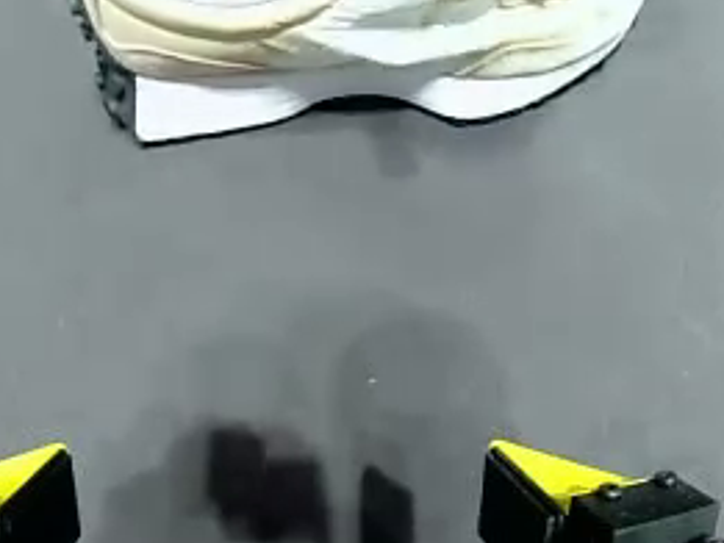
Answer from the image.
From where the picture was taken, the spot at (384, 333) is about ten inches away.
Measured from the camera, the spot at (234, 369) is nine inches away.
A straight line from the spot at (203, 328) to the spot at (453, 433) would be four inches long.
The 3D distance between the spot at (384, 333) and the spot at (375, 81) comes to four inches.
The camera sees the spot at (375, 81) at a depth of ten inches.
